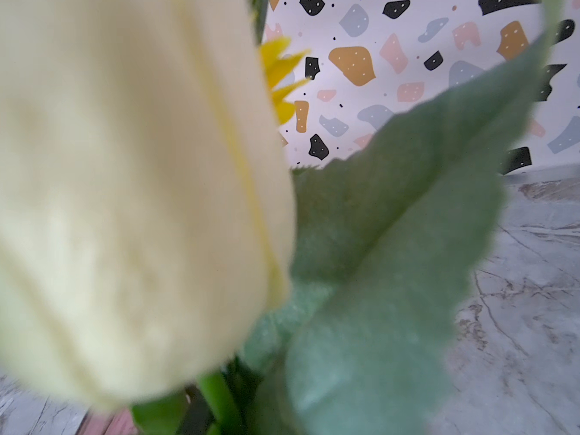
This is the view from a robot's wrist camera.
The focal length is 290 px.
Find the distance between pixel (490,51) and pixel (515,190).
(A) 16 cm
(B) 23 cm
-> A
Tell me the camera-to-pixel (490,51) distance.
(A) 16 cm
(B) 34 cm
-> B
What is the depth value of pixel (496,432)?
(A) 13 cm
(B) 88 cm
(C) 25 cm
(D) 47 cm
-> C
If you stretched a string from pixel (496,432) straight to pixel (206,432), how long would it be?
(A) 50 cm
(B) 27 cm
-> B
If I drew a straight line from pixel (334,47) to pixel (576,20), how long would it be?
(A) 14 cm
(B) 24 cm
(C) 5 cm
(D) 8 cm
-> B
